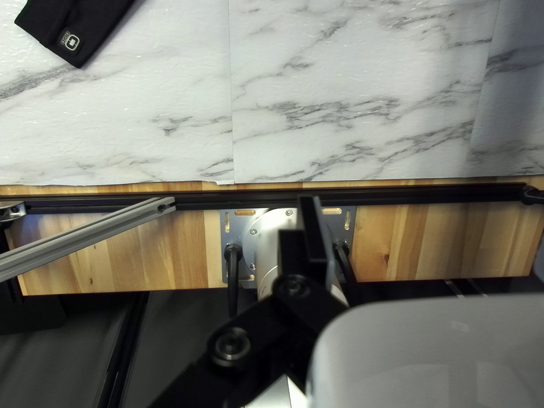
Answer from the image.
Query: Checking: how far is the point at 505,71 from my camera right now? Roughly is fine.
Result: 51 centimetres
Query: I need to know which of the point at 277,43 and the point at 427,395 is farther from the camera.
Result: the point at 277,43
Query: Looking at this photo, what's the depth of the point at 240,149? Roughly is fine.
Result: 52 centimetres
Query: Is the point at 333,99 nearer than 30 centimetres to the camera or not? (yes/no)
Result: no
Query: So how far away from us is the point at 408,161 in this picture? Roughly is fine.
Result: 55 centimetres
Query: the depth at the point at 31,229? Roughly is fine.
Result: 54 centimetres
